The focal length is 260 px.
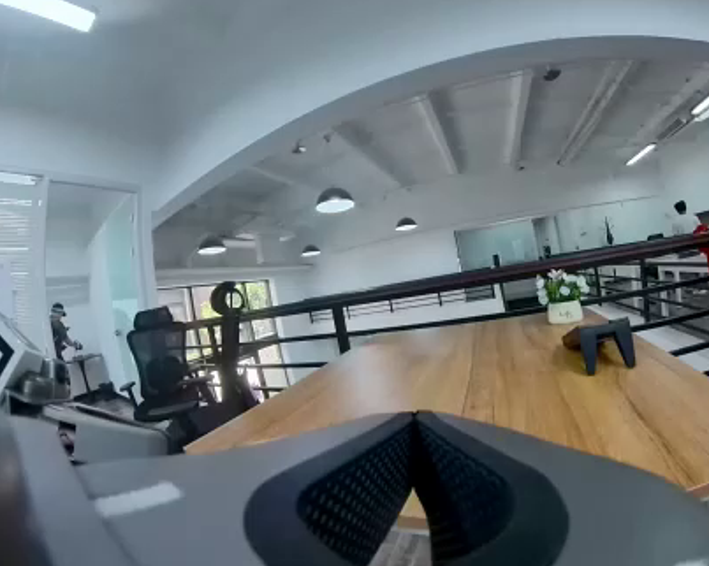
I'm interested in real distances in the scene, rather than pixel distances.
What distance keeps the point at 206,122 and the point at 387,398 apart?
2519 millimetres

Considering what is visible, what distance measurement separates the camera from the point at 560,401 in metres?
0.35

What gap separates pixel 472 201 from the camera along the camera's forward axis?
532.0 centimetres

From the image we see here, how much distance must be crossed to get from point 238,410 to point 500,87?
4492mm

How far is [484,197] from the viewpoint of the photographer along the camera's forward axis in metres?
5.18

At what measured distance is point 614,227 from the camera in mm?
3707

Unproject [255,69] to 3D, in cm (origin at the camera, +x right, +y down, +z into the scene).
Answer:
(-80.5, -156.5, 168.6)

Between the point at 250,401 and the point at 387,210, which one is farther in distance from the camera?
the point at 387,210

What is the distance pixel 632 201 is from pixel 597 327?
6101mm

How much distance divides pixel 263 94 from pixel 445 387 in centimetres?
212.3

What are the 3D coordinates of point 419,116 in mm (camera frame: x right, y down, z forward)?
(894, -2545, 3580)

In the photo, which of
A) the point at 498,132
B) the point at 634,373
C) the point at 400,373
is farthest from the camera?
the point at 498,132

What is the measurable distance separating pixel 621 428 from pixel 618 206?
243.39 inches

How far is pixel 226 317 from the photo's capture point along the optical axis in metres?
1.39

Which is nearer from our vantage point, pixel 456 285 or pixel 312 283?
pixel 456 285

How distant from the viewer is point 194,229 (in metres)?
5.57

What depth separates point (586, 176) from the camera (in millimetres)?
3990

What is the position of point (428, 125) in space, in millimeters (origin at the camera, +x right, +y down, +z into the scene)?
(1095, -2555, 3802)

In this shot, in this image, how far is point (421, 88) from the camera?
4.405 feet

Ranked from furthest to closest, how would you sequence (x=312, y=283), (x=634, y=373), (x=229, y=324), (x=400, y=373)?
1. (x=312, y=283)
2. (x=229, y=324)
3. (x=400, y=373)
4. (x=634, y=373)

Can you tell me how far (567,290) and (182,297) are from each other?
6961mm

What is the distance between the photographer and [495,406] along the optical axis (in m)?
0.41
